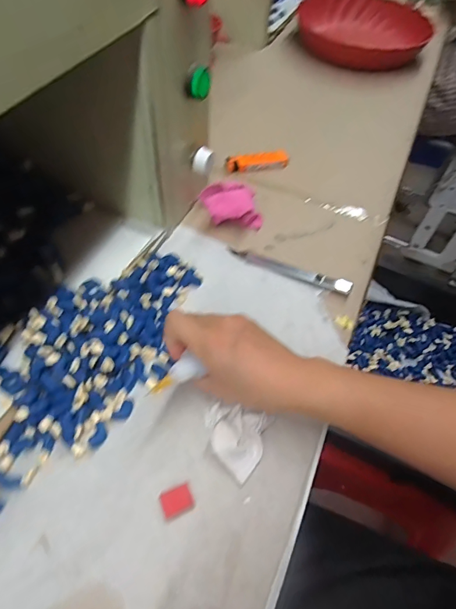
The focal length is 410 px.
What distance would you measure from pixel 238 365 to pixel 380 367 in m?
0.400

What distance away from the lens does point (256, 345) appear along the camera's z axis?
0.307 meters

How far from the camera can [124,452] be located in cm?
31.9

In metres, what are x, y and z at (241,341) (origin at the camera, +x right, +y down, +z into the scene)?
(0.010, 0.028, 0.306)

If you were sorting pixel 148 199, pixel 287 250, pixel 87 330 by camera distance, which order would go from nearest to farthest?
pixel 87 330 → pixel 148 199 → pixel 287 250

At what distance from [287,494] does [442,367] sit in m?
0.449

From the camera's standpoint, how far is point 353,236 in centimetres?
48.0

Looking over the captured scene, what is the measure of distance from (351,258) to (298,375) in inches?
7.95

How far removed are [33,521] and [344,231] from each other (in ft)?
1.360

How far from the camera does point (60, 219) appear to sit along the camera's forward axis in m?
0.437

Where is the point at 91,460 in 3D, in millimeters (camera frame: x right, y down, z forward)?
(-105, 120, 316)

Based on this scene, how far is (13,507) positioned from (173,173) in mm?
321

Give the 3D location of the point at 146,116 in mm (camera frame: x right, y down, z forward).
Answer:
(-68, -157, 343)

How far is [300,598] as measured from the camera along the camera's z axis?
1.134ft

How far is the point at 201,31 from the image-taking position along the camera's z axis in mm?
356

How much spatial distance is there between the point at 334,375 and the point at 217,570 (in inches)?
6.19

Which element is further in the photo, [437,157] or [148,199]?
[437,157]

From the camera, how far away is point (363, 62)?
0.691 m

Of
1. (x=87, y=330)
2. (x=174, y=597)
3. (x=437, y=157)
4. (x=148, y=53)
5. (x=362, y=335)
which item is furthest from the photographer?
(x=437, y=157)

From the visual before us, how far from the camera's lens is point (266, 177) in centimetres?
52.5

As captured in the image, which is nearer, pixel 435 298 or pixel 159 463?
pixel 159 463

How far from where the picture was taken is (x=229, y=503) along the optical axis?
30.5 centimetres

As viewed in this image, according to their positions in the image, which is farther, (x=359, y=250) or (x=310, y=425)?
(x=359, y=250)
